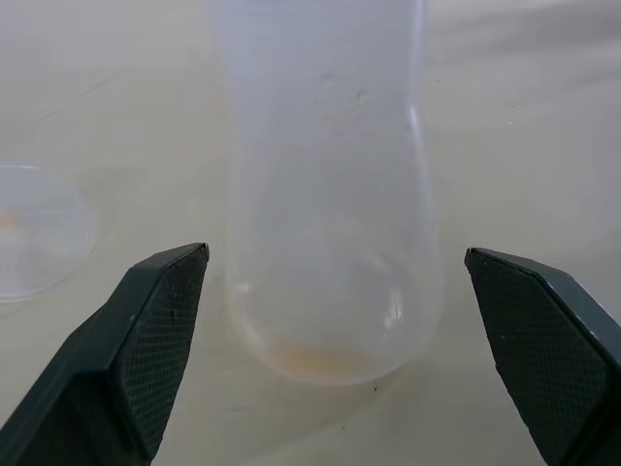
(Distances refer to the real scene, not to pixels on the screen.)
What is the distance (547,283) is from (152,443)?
3.04 inches

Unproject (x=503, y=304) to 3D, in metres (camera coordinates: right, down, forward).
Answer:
(0.043, 0.015, 0.084)

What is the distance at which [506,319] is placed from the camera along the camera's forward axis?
8.2cm

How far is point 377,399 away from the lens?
11.2 cm

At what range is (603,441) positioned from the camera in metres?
0.058

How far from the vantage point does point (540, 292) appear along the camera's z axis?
0.232ft

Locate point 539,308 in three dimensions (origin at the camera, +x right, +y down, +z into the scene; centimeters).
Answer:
(4.3, 1.4, 7.1)

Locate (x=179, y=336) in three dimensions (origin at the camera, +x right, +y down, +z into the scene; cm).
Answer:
(-2.7, 2.1, 7.9)

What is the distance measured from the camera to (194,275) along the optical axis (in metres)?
0.089

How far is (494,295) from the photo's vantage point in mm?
88

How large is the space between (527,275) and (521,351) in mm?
15

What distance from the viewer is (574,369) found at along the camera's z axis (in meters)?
0.062

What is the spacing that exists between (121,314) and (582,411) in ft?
0.249

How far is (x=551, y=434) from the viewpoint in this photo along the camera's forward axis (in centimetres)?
6.7

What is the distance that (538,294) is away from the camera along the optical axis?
0.071 metres
